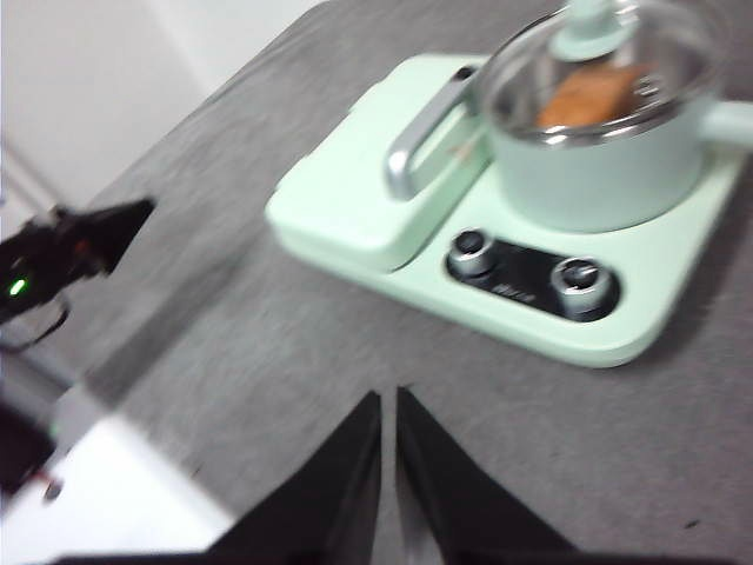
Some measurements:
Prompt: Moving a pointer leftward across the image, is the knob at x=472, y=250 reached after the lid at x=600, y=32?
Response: yes

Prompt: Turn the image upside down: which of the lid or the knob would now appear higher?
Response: the knob

